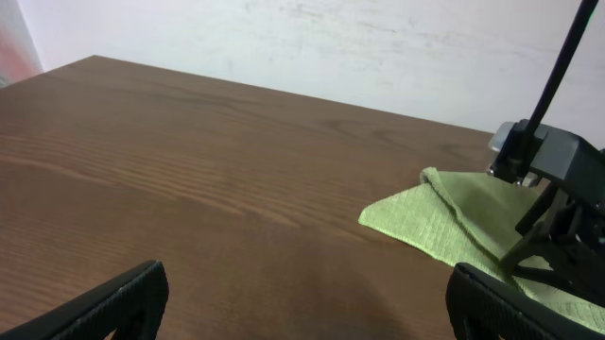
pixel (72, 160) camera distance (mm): 370
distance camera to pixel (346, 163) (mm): 443
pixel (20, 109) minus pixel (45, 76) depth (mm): -100
